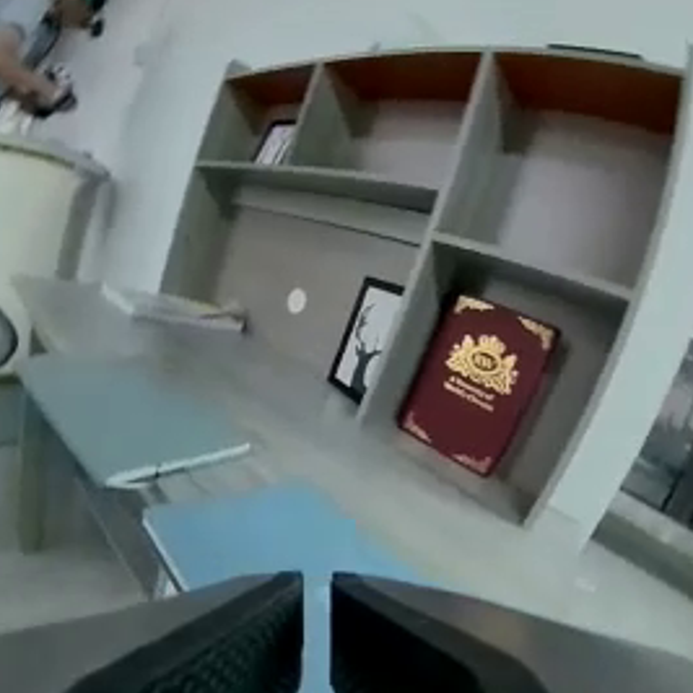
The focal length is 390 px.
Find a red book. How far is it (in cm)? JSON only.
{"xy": [484, 385], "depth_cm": 50.7}
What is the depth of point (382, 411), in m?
0.566
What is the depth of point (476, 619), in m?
0.077
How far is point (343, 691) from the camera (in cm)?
9.7
